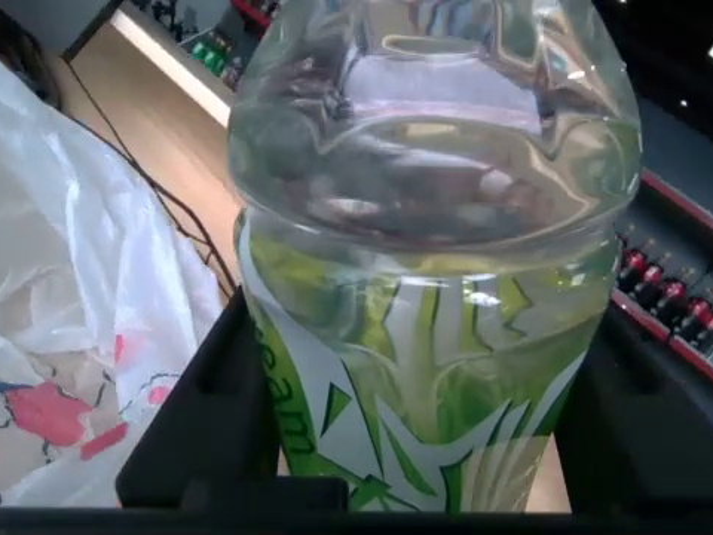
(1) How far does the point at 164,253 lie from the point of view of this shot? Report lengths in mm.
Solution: about 289 mm
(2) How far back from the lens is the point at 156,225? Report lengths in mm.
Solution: about 299 mm
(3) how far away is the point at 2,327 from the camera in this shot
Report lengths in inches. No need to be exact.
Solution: about 12 in
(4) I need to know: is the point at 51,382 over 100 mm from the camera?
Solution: yes
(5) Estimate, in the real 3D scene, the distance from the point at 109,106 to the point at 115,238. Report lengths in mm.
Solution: about 524 mm
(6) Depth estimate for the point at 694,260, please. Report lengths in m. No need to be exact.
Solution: about 1.65 m
